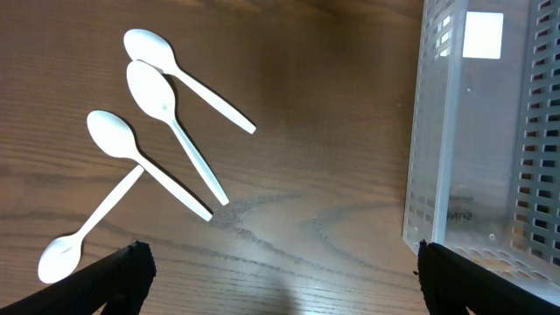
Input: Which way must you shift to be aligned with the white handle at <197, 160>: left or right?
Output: left
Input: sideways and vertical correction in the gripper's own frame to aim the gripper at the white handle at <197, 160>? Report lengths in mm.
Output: left 87 millimetres / down 59 millimetres
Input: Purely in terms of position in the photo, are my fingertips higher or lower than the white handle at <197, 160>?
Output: lower
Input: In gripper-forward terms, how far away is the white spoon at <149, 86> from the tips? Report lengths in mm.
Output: 216 millimetres
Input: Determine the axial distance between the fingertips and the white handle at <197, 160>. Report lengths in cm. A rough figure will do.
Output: 19 centimetres
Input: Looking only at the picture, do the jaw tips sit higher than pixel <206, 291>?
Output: yes
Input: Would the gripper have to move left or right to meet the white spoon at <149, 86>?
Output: left
